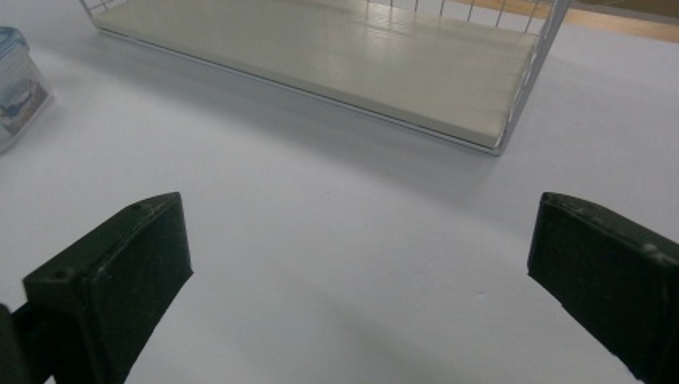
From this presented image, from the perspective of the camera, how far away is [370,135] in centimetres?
23.6

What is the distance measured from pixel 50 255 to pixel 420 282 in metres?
0.19

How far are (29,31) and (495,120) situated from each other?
0.46 metres

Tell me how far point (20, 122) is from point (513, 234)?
0.34 meters

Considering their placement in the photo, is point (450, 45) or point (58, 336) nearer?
point (58, 336)

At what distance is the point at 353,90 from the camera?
9.79 inches

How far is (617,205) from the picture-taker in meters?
0.19

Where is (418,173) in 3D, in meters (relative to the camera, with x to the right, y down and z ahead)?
(0.048, -0.011, 0.211)

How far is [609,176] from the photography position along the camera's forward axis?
20.2 cm

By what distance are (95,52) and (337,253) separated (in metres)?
0.32

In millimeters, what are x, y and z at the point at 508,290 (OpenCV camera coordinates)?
(78, 46, 160)

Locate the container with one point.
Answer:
(16, 88)

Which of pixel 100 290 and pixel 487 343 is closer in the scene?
pixel 100 290

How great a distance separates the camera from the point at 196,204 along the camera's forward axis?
0.20 m

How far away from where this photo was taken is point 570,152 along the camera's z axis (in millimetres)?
217

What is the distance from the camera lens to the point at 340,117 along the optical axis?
24.9 cm

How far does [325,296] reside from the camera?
0.533 feet
